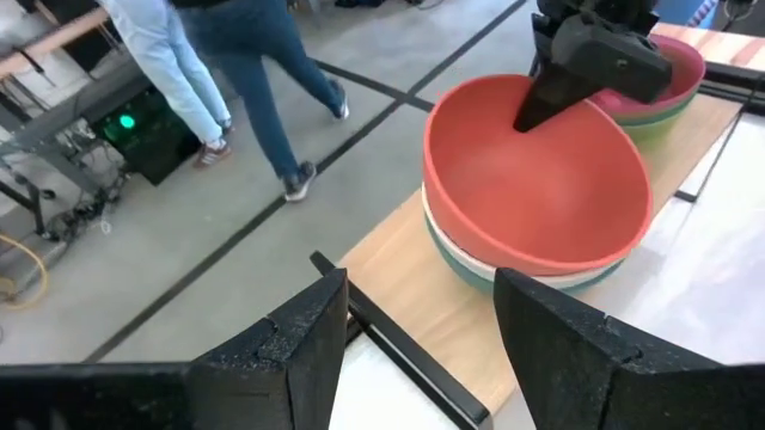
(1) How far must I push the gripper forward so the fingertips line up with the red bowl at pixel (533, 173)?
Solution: It's 21.4cm.
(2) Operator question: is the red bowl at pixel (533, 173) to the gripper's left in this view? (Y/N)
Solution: N.
